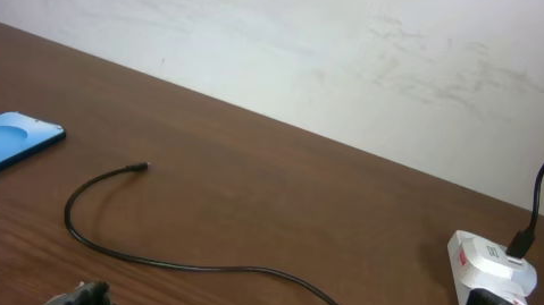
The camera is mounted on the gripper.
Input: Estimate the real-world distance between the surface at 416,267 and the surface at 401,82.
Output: Looks like 29.6 cm.
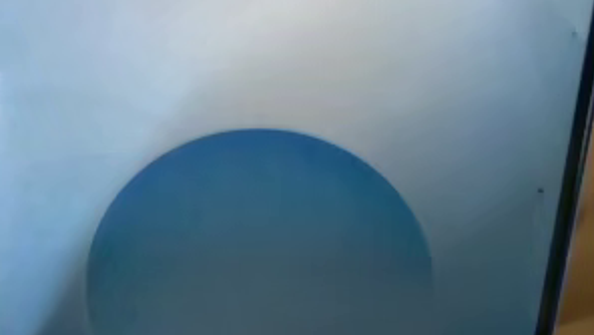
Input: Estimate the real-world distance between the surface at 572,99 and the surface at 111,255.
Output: Looks like 5.5 cm.
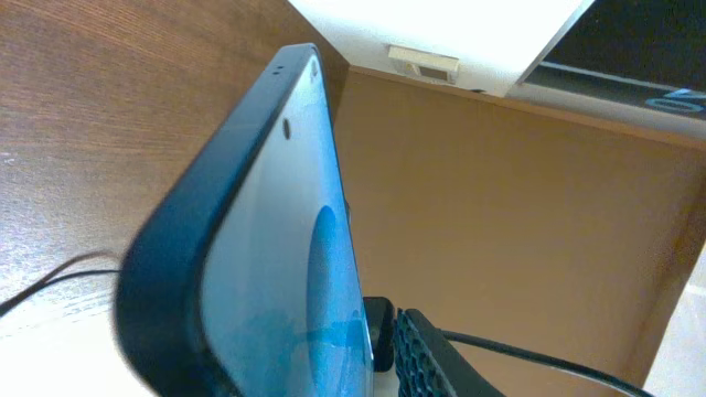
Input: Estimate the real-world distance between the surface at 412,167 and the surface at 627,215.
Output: Looks like 45.7 cm.
